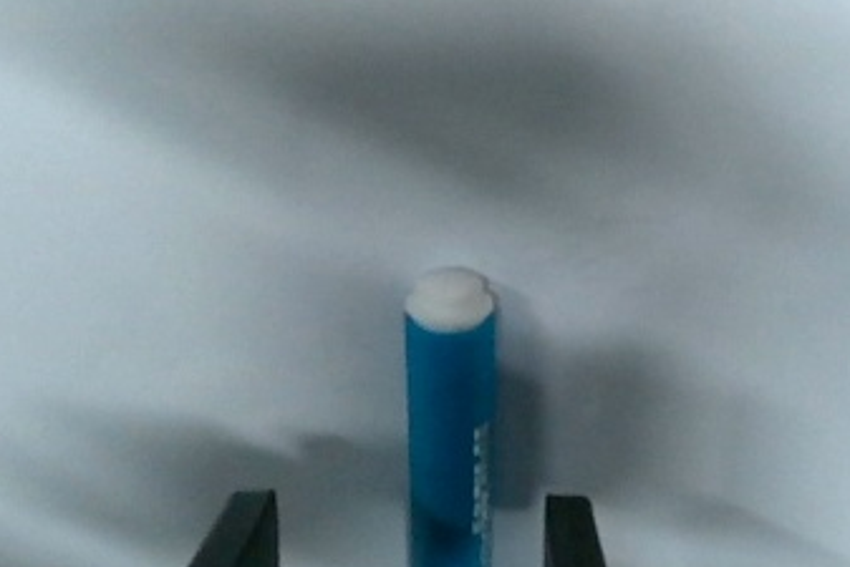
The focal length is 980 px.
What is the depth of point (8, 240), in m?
0.175
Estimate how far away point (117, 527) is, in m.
0.191
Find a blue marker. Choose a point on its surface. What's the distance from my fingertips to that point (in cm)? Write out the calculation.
Where the fingertips would meet: at (415, 553), depth ≈ 16.4 cm
Blue marker: at (452, 532), depth ≈ 17.6 cm
Ahead = object depth − fingertip depth = 17.6 − 16.4 = 1.2 cm
Right of the fingertips ≈ 0.6 cm
Down from the fingertips ≈ 0.1 cm
Total distance = √(ahead² + right² + down²) = √(1.2² + 0.6² + 0.1²) = 1.3 cm
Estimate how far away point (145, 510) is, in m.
0.190
